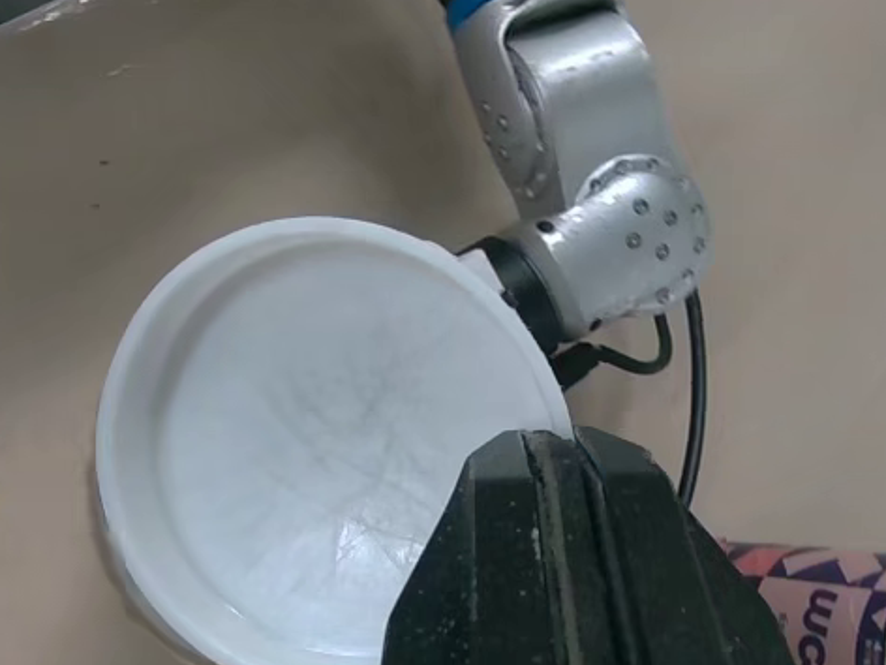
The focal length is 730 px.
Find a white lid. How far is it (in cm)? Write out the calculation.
Pixel: (308, 380)
Endpoints: (167, 622), (443, 252)
Apparent size = √((443 - 167)² + (622 - 252)²) = 462 px
True size ≈ 6.5 cm
Depth = focal length · true size / apparent size = 730 · 6.5 / 462 = 10.3 cm
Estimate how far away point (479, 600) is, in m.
0.06
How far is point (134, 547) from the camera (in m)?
0.10
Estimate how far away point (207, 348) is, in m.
0.10
